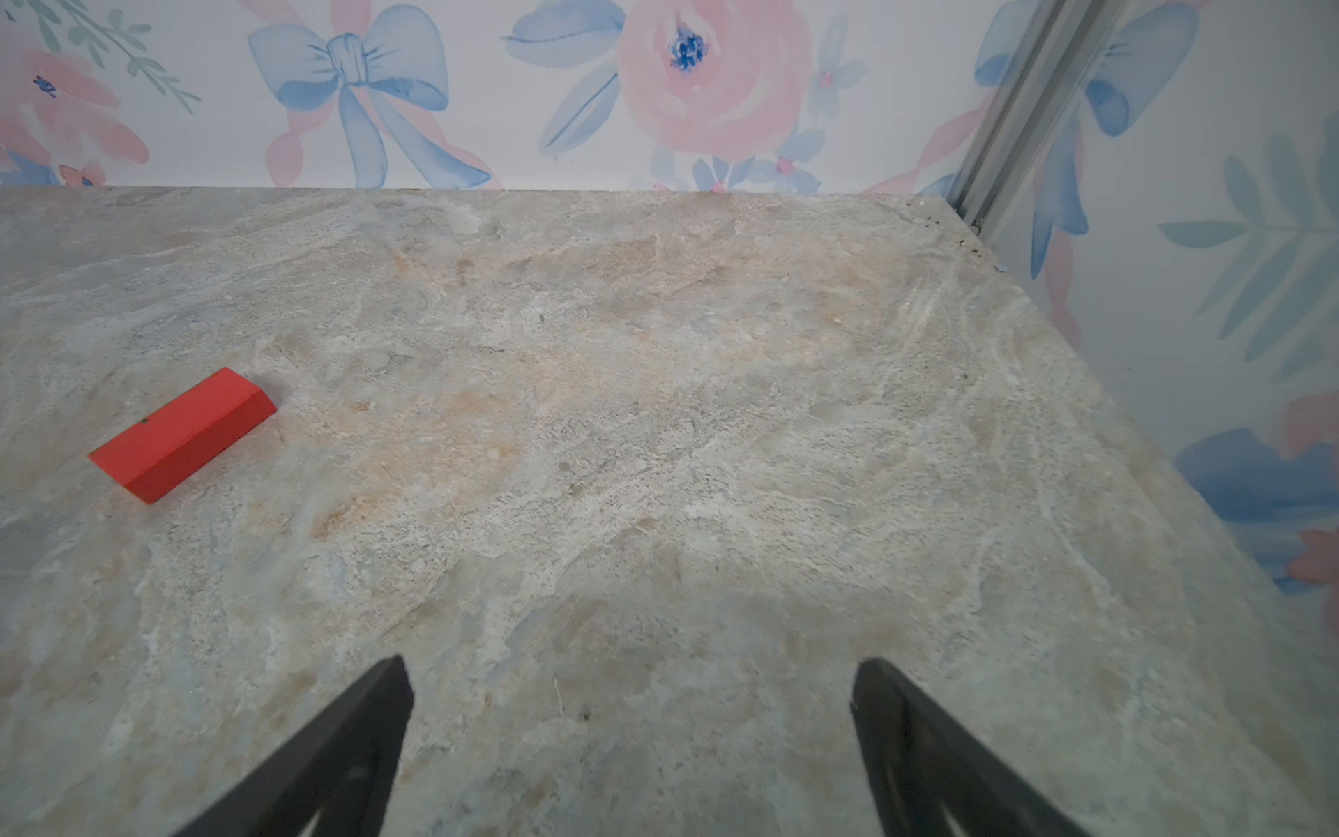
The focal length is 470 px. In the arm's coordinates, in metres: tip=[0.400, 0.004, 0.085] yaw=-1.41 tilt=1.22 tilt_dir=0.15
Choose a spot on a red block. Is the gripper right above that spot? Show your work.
Red block: pixel (160, 451)
Going straight down, the gripper lands at: (638, 763)
Gap right in the picture ≈ -0.208 m
Gap up in the picture ≈ 0.100 m
Picture right, in the arm's axes = (cos(yaw), sin(yaw)) = (cos(-1.41), sin(-1.41)) = (0.160, -0.987)
Picture up, in the arm's axes = (-sin(yaw), cos(yaw)) = (0.987, 0.160)
Move = gap right × picture right + gap up × picture up = -0.208 × (0.160, -0.987) + 0.100 × (0.987, 0.160) = (0.065, 0.221) m
Goal = tip + move = (0.400, 0.004) + (0.065, 0.221) = (0.465, 0.225) m
Length of the move = √(0.065² + 0.221²) = 0.230 m
Lined up (within 0.02 m)? 0.230 ≥ 0.02, so no
